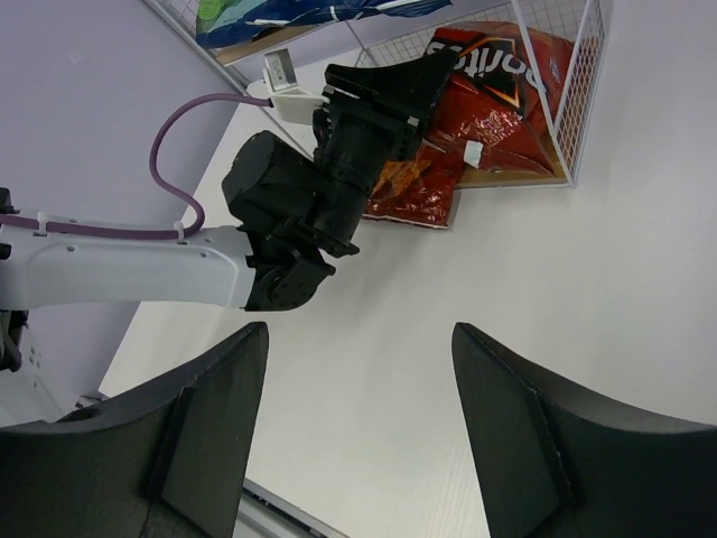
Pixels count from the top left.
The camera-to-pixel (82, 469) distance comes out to 5 cm.
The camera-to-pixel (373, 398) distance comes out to 46 cm.
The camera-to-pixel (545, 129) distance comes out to 38 cm.
